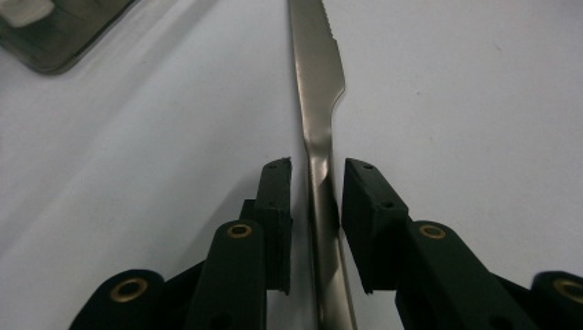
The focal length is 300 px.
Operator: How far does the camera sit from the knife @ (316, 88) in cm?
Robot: 13 cm
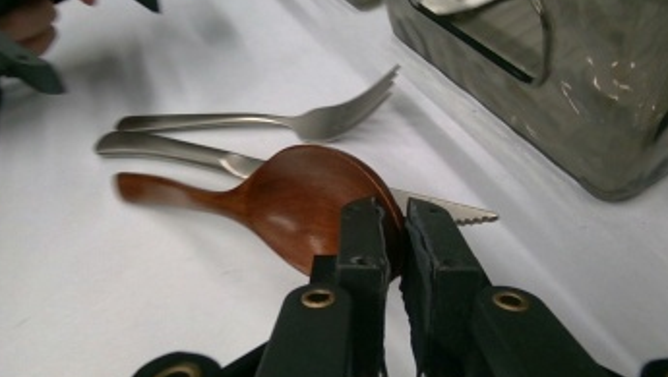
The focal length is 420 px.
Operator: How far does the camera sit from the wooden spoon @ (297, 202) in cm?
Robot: 14 cm
